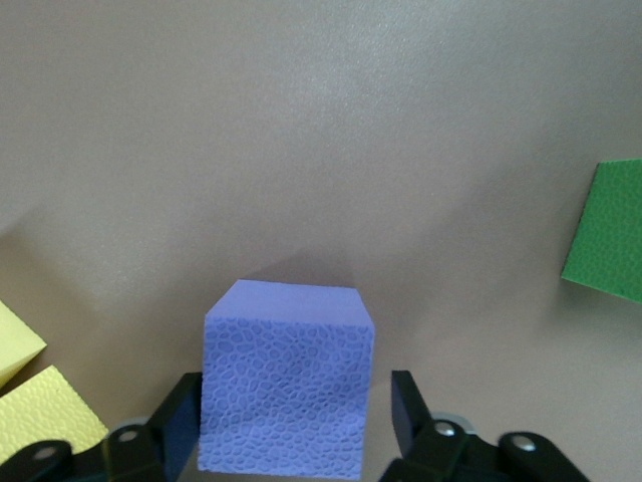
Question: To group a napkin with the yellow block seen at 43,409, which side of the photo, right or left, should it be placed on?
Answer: left

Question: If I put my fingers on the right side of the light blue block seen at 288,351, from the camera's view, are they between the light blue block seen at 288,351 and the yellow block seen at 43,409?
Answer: no

